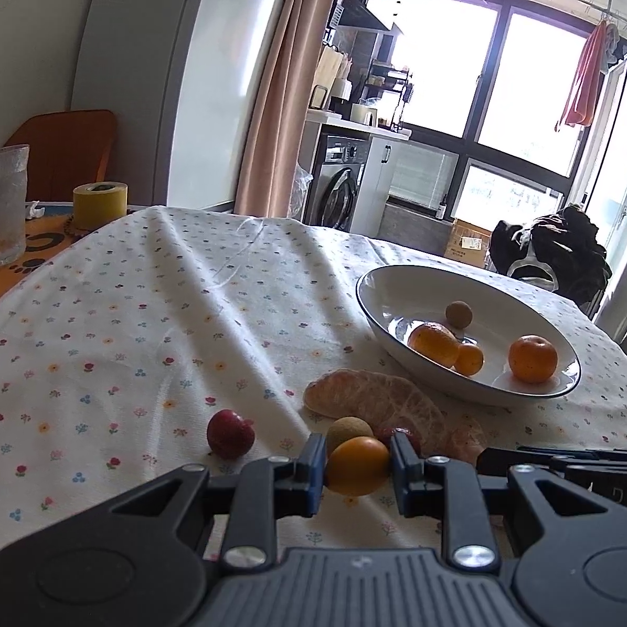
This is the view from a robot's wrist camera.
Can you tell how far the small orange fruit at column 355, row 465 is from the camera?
Roughly 12.6 cm.
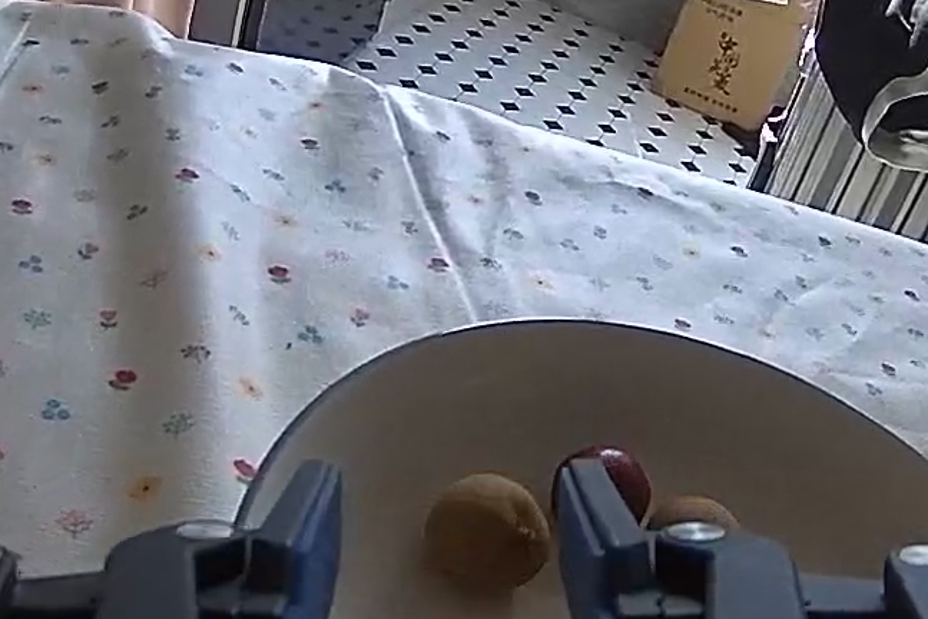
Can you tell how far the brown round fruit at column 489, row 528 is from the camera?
Roughly 23.8 cm.
